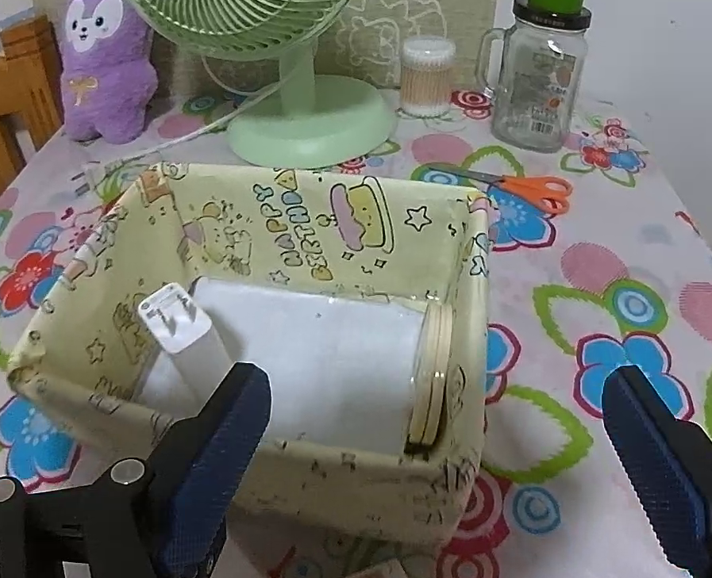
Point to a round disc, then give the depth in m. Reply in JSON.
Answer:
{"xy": [432, 373], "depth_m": 0.195}

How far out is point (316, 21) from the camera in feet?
1.045

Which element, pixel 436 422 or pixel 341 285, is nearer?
pixel 436 422

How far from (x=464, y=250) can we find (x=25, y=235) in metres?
0.409

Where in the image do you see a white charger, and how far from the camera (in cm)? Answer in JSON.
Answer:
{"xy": [182, 333], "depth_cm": 23.0}

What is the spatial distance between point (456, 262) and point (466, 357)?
88 millimetres

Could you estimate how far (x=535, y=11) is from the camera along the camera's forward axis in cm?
34.6

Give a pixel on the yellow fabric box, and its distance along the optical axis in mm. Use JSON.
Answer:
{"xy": [352, 480], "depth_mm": 148}

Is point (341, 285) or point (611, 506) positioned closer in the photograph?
point (611, 506)

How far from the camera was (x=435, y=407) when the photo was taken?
0.618ft

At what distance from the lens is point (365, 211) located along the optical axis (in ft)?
0.845

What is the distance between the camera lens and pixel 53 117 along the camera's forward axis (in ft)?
1.779

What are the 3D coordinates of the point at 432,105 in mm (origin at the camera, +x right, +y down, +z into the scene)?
(77, -191, 479)

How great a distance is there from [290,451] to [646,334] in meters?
0.252

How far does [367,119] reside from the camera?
448mm

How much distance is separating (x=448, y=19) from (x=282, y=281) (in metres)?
0.373

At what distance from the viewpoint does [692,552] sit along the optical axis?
58 millimetres

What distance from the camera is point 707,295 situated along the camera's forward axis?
0.300m

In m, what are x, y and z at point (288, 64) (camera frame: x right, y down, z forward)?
(-0.069, -0.207, 0.423)
